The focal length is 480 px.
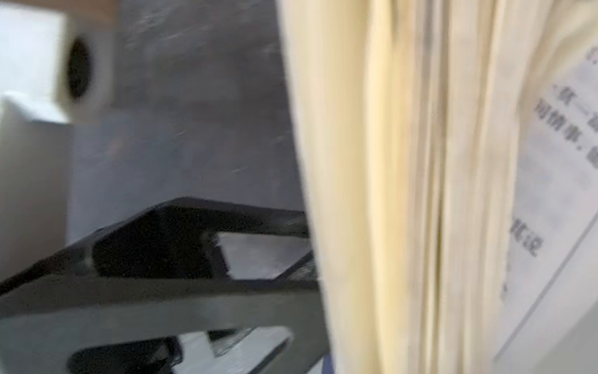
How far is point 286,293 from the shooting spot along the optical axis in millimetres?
133

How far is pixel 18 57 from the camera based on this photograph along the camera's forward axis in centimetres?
16.2

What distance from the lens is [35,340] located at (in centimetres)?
12.6

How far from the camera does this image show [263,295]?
0.436 ft

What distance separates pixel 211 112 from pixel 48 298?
0.697 ft

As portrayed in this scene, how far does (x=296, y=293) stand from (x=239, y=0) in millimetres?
238

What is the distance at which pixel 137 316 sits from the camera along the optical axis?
0.131 metres

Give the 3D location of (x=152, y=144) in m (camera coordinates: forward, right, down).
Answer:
(0.372, -0.095, -0.028)

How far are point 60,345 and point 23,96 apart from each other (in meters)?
0.072

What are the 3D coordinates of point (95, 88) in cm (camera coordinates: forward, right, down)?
(18.5, -6.5, -3.2)

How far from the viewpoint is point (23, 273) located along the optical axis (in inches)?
7.06

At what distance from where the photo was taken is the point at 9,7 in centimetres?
16.1

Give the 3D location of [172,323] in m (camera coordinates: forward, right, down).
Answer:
(0.132, -0.029, 0.031)

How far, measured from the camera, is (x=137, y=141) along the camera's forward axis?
0.384m

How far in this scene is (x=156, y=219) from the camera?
0.222 metres
